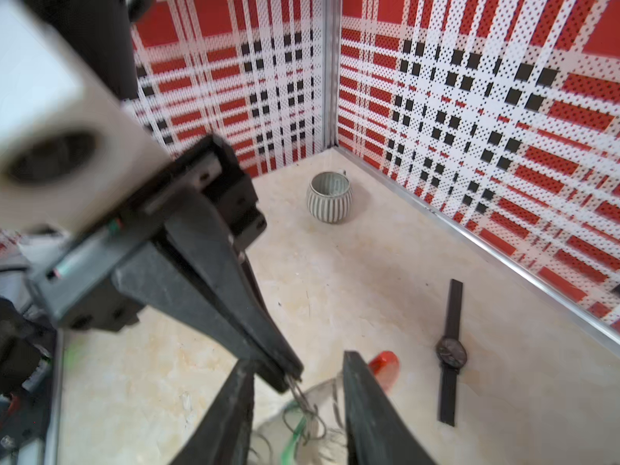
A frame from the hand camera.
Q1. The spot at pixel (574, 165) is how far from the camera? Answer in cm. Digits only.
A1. 41.1

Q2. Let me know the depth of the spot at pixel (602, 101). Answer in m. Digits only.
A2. 0.357

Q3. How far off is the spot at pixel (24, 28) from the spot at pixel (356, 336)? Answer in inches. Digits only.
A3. 17.2

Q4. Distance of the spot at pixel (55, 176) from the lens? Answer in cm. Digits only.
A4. 6.0

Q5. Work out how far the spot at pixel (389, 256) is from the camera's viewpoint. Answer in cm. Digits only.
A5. 52.2

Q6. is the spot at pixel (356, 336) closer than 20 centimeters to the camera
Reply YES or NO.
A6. NO

